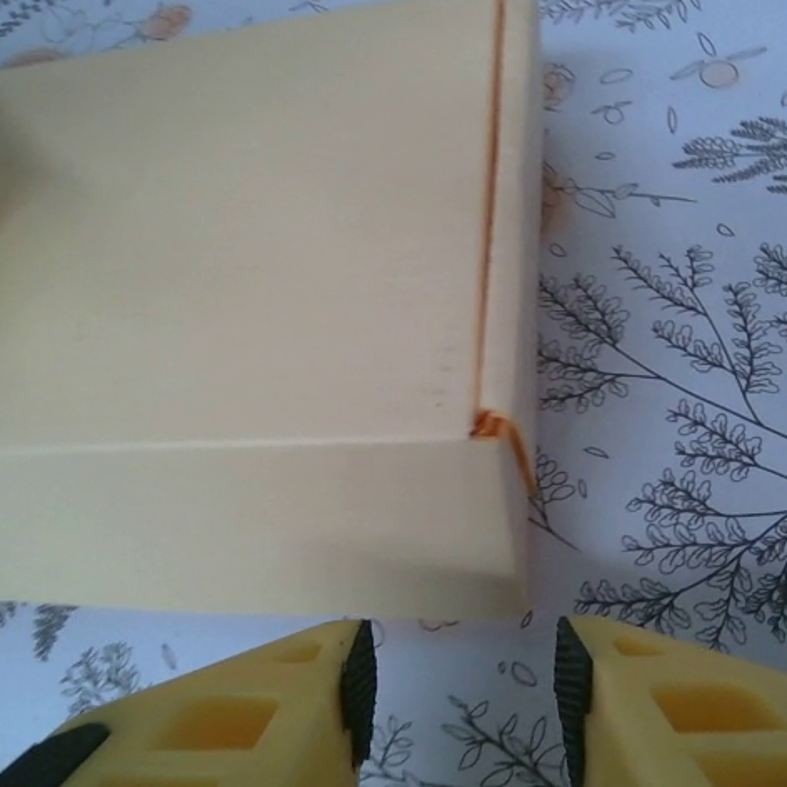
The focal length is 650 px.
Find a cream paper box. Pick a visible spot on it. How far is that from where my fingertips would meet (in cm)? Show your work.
Where the fingertips would meet: at (466, 647), depth: about 9.3 cm
Cream paper box: at (229, 345), depth: about 11.1 cm
Forward = object depth - fingertip depth = 11.1 - 9.3 = 1.8 cm
Right of the fingertips: about -4.0 cm
Down from the fingertips: about -4.5 cm
Total distance = sqrt(forward^2 + right^2 + down^2) = sqrt(1.8^2 + (-4.0)^2 + (-4.5)^2) = 6.3 cm
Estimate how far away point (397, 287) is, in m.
0.109
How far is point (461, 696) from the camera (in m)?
0.120
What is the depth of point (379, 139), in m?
0.124
